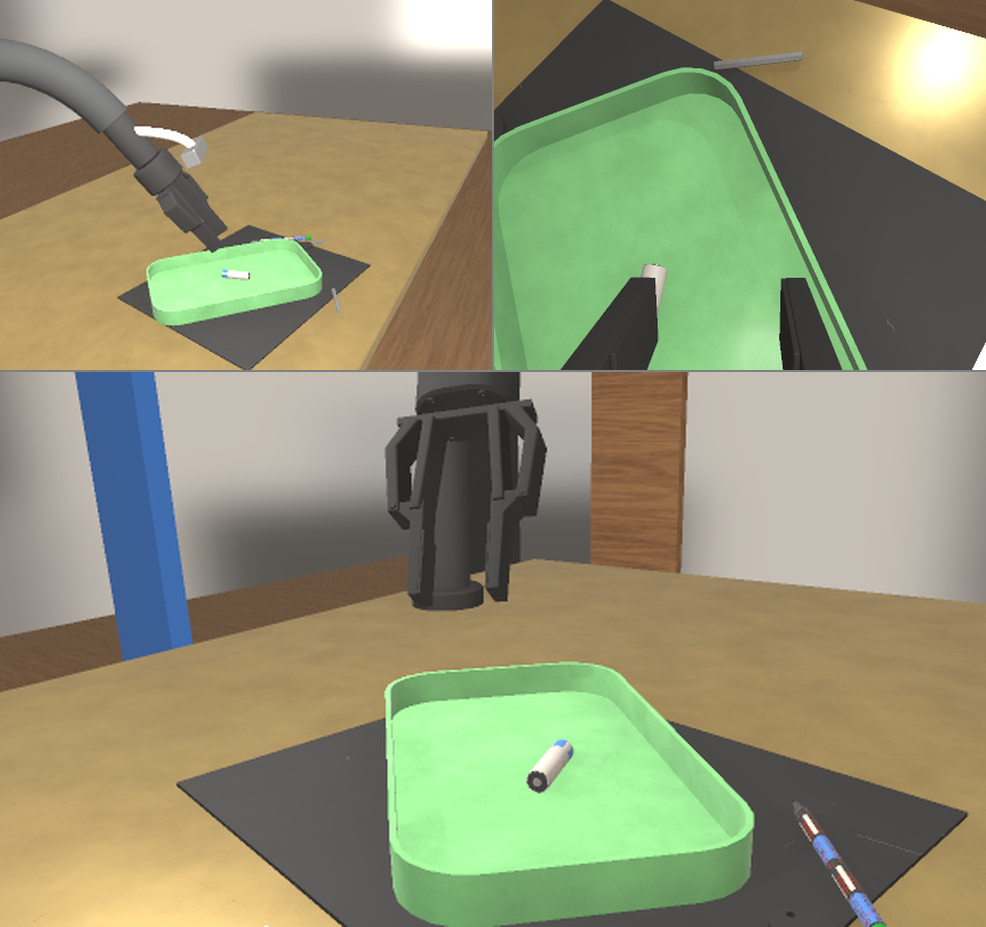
- Straight-line distance, the spot at <671, 189> to the tray at <679, 214>? (in cm) A rough figure will do. Tell me briefly.
- They're about 2 centimeters apart.
- closer to camera: the spot at <819, 9> or the tray at <679, 214>? Tell me briefly.
- The tray at <679, 214>, by the look of it.
- From the camera's point of view, is the spot at <576, 91> or the spot at <615, 267> farther away? Tell me briefly.
- The spot at <576, 91> is farther.
- How far does the spot at <510, 356> sit from the spot at <576, 91>? (in cm) A rough figure will do. Tell me briefly.
- The distance is about 18 centimeters.
- Need depth of the spot at <671, 189> from the camera. (in cm) A rough figure will do. Tell me briefly.
- It's roughly 28 centimeters from the lens.
- what depth is the spot at <702, 237> at
(in cm) A rough figure will do. Tell me briefly.
- The depth is 27 centimeters.
- From this vantage point, how far off is the spot at <638, 169>? (in cm) A rough figure will do. Tell me briefly.
- It's about 29 centimeters away.
- Find the distance between the spot at <510, 356> and the camera. (in cm) A rough figure will do. Tell me briefly.
- That's 24 centimeters.
